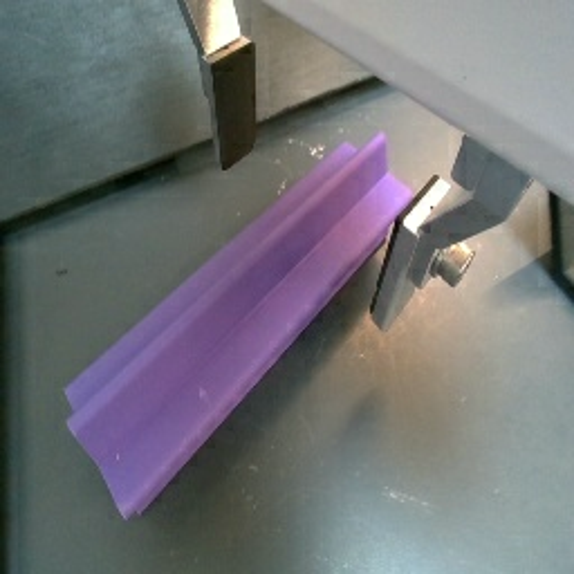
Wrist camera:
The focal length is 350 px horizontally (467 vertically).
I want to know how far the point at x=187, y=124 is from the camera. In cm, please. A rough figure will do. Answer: approximately 21 centimeters
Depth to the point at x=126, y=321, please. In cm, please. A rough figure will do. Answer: approximately 16 centimeters
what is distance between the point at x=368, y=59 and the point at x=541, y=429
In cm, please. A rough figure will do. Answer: approximately 14 centimeters
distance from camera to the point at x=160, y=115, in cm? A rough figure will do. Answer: approximately 20 centimeters
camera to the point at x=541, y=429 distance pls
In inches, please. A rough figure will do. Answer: approximately 6 inches
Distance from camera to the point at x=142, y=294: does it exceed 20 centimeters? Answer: no
